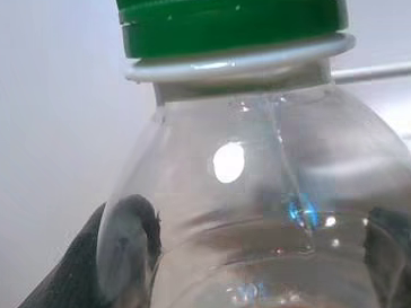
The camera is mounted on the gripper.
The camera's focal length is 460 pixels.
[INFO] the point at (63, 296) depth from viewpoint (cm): 6.7
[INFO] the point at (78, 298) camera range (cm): 6.7
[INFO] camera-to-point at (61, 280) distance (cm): 7.0
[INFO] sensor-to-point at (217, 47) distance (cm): 6.1
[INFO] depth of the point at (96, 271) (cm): 7.2
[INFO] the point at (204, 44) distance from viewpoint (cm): 6.1
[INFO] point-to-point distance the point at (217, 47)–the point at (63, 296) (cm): 4.2
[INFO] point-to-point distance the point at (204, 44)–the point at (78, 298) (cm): 4.0
